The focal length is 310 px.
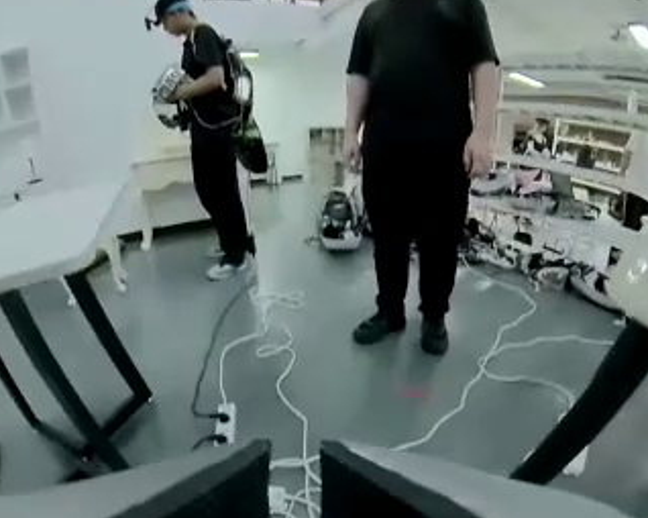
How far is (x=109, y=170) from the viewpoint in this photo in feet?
7.93

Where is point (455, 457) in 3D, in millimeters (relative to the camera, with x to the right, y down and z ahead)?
(408, 586, 789)

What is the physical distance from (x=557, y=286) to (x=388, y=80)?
1738mm

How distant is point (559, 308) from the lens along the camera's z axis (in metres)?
1.59

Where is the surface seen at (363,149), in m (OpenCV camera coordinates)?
(0.156, -0.423, 1.178)

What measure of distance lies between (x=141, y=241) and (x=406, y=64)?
274.5cm

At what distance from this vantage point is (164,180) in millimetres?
2361

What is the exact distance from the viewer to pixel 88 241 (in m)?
0.30

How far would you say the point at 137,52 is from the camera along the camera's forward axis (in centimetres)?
221.0

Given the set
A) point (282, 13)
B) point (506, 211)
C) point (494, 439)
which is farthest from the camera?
point (282, 13)

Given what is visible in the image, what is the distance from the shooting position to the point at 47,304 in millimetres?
1608

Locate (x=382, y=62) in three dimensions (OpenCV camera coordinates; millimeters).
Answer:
(216, -709, 1027)

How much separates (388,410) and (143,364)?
3.348 feet

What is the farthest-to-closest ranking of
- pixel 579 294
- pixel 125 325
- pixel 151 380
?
pixel 579 294
pixel 125 325
pixel 151 380

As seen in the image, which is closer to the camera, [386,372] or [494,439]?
[494,439]

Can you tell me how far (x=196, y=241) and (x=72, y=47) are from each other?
2.10 meters

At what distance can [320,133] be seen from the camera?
592.6 centimetres

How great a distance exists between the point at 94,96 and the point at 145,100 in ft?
1.50

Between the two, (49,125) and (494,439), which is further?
(49,125)

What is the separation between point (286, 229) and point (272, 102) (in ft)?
11.48

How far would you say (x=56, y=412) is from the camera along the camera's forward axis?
2.763 ft

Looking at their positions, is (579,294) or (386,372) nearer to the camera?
(386,372)

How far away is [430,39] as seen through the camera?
93.4 centimetres
